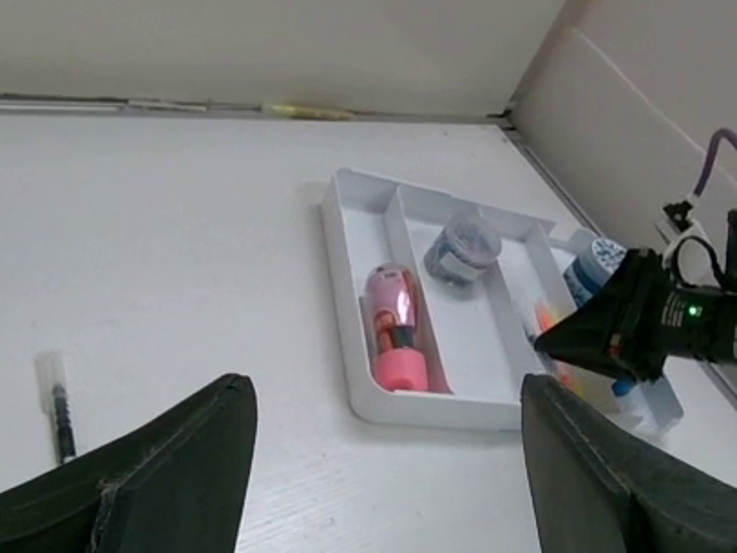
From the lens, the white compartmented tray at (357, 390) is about 547 mm away.
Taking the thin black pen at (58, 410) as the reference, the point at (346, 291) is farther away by 139 mm.
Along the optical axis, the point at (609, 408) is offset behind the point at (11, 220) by 90 mm.
